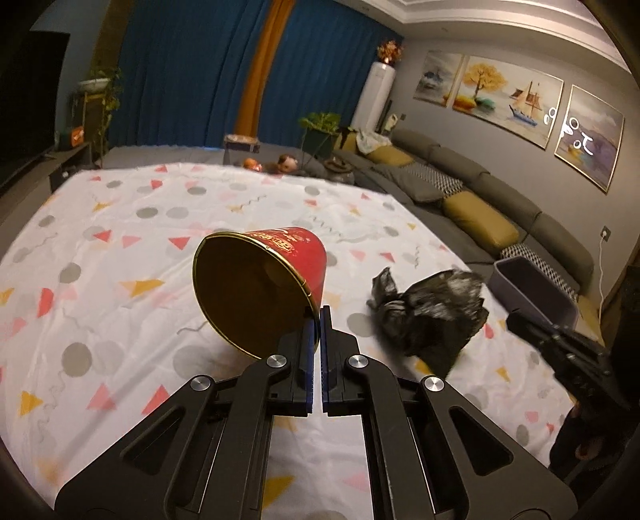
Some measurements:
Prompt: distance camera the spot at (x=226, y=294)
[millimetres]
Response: About 146 mm

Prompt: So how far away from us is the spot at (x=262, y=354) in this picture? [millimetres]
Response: About 135 mm

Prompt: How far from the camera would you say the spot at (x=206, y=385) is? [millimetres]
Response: About 64 mm

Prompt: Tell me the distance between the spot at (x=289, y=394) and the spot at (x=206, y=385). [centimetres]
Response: About 2.7 cm

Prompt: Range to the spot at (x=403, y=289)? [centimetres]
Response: About 30.4 cm

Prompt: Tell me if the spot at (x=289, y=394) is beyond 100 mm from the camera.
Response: Nope

